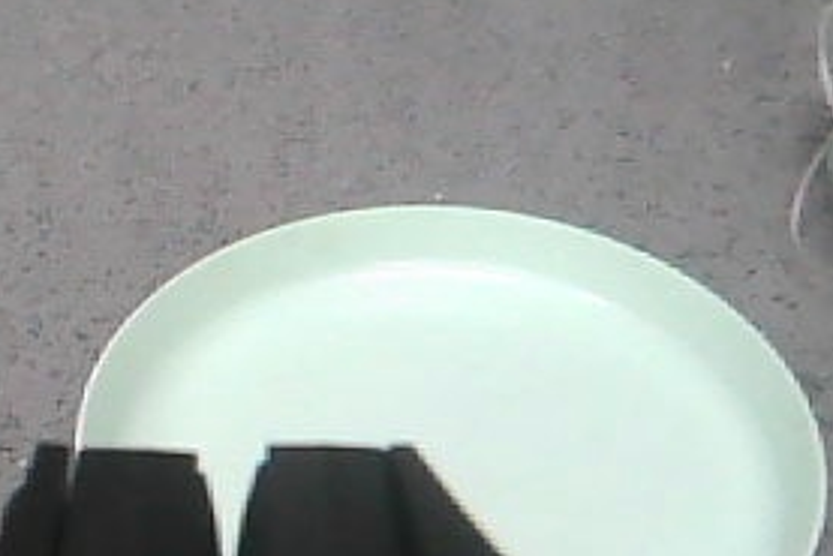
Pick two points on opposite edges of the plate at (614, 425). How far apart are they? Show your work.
Physical size ≈ 18.2 cm
Opposite edges: (122, 325), (821, 516)
Apparent size = √((821 - 122)² + (516 - 325)²) = 725 px
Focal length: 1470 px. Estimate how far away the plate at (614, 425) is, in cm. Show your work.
Distance = focal length · physical size / apparent size = 1470 · 18.2 / 725 = 36.9 cm
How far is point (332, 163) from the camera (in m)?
0.508
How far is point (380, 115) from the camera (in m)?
0.533
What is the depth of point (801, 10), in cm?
58.3
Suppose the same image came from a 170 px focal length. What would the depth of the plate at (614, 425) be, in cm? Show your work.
Distance = focal length · physical size / apparent size = 170 · 18.2 / 725 = 4.3 cm
